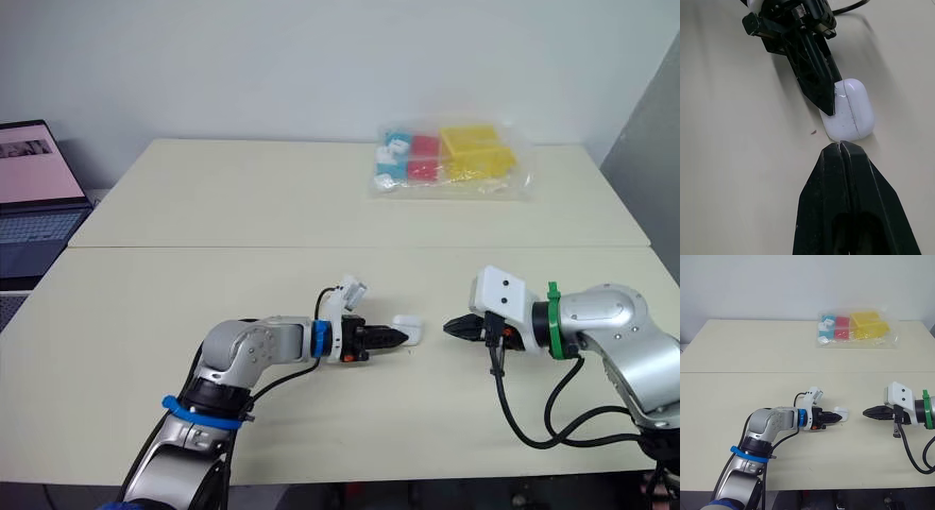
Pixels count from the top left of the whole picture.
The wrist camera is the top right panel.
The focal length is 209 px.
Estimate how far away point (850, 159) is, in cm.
7.4
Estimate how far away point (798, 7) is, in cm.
15.7
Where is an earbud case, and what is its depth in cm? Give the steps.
Location: (853, 109)
Endpoints: (836, 82), (855, 139)
Apparent size = sqrt((855 - 836)^2 + (139 - 82)^2) = 60 px
Actual size: about 5.2 cm
Depth = focal length * actual size / apparent size = 209 * 5.2 / 60 = 18.1 cm
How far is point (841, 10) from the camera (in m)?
0.26
